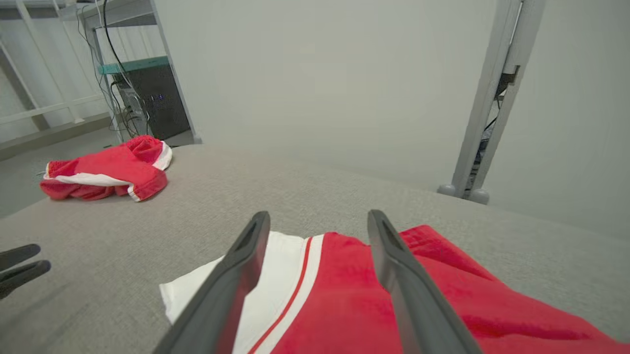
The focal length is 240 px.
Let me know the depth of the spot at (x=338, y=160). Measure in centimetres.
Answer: Approx. 71.4 centimetres.
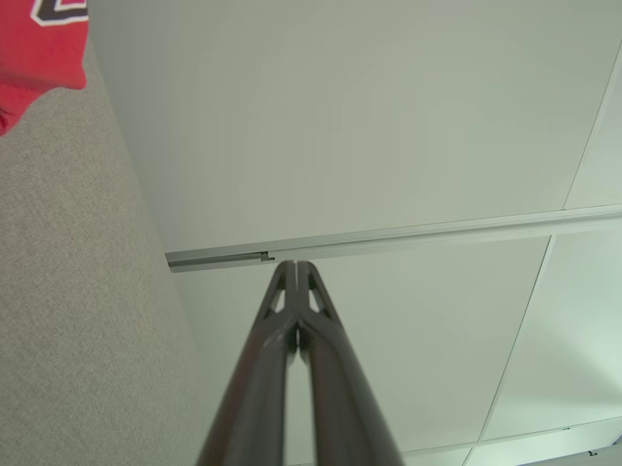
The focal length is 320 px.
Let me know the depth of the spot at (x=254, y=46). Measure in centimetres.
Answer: Approx. 57.8 centimetres.
